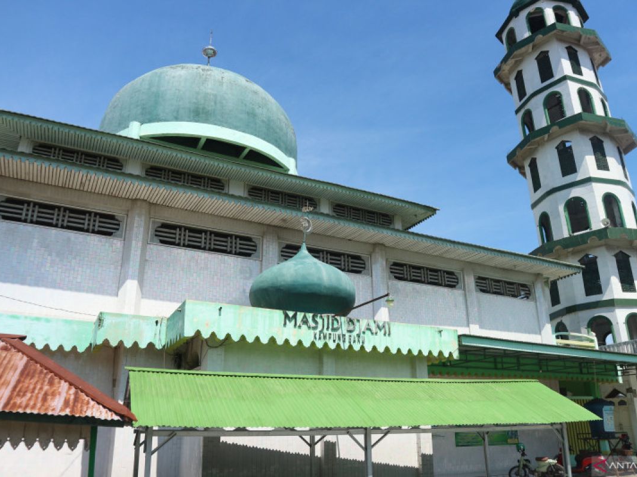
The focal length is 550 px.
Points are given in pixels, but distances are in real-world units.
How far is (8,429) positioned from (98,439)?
23.1 feet

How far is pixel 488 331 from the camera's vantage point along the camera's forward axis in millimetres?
20359

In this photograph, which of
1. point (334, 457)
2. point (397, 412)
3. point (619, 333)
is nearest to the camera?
point (397, 412)

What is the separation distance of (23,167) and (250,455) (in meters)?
9.05

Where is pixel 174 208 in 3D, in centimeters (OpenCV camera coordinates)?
(-421, -88, 1587)

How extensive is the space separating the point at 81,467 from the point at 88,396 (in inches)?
280

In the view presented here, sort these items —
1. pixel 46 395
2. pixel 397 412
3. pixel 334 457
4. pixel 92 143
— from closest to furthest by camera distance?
pixel 46 395
pixel 397 412
pixel 334 457
pixel 92 143

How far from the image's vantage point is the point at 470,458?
18.5m

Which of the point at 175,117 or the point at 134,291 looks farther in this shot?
the point at 175,117

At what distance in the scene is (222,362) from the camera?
39.9 feet

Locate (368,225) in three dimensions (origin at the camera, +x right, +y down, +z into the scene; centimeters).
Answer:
(158, -41, 1752)

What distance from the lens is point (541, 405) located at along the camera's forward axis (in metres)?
12.2

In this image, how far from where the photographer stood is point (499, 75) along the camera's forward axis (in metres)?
34.5

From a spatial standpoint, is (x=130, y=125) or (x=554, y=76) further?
(x=554, y=76)

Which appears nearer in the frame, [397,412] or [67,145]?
[397,412]

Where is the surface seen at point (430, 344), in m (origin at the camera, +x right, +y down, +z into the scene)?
(2.91, 2.78, 14.34)

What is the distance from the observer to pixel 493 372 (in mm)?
20363

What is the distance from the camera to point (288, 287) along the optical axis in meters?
13.6

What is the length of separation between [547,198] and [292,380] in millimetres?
24402

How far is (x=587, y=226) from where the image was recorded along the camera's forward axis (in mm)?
29454

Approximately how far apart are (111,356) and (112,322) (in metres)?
1.77

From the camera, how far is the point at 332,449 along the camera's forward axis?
1302 centimetres

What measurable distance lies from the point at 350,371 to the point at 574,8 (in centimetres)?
2984
